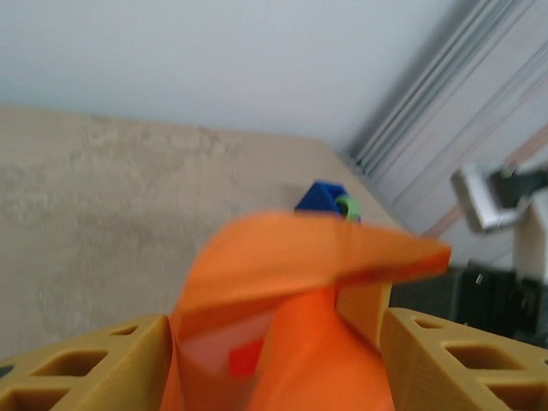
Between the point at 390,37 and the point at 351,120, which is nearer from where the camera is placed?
the point at 390,37

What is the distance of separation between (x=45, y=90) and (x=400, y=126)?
2.361 ft

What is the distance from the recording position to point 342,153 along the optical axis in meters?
0.898

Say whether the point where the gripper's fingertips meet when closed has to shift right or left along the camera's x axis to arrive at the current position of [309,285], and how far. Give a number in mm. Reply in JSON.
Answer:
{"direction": "right", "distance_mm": 20}

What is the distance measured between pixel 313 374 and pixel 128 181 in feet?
1.108

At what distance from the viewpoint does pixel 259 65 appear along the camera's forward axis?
1.915 ft

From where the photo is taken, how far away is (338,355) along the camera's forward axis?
17.5cm

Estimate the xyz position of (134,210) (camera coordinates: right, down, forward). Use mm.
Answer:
(-158, 8, 385)

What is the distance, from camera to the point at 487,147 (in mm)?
673

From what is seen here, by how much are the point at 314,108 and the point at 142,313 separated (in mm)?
577

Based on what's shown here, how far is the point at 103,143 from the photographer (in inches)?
17.34

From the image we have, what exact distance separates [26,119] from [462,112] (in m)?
0.779

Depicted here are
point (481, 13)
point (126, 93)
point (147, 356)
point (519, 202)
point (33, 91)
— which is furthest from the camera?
point (481, 13)

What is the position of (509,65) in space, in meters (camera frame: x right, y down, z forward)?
(0.466, -0.268, 0.642)

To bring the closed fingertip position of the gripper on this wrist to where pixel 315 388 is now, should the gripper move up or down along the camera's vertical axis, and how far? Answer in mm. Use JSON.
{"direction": "down", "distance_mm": 53}

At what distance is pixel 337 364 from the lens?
0.563 ft

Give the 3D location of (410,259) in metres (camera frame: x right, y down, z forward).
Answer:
(0.078, 0.031, 0.184)

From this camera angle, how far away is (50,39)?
411mm

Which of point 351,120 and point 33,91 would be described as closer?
point 33,91

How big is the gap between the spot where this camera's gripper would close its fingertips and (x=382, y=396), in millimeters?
113

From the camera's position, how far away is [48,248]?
30.4cm

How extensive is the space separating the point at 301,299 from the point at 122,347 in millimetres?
123

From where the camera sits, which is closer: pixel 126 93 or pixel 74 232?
pixel 74 232

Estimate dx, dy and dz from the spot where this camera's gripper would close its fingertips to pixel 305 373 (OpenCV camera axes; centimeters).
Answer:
(1.6, 4.8, 6.6)

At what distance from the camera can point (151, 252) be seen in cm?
35.5

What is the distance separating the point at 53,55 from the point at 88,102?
3.09 inches

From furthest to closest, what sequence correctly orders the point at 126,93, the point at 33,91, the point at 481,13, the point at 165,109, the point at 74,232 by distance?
the point at 481,13 → the point at 165,109 → the point at 126,93 → the point at 33,91 → the point at 74,232
